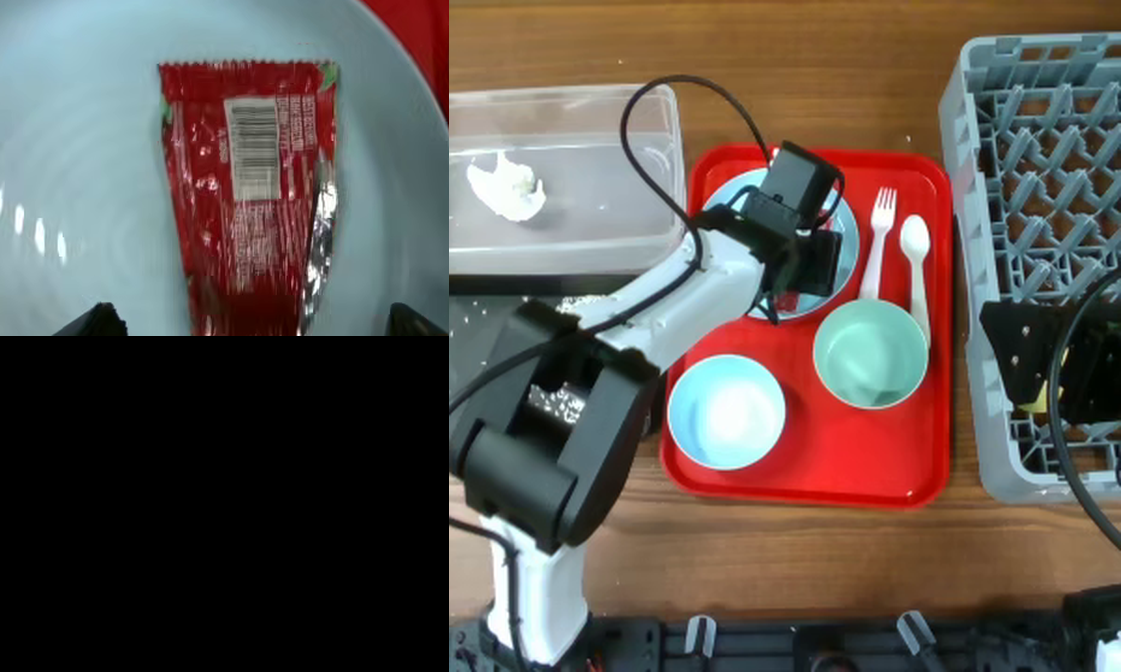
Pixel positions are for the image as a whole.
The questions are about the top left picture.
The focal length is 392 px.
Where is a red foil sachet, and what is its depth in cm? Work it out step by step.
Pixel: (249, 210)
Edges: (178, 231), (331, 231)
Span in the image = 331 - 178 = 153 px
True span ~ 5.0 cm
Depth = focal length * true span / span in the image = 392 * 5.0 / 153 = 12.8 cm
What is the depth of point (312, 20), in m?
0.128
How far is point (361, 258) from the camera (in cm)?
13.8
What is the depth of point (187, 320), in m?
0.134
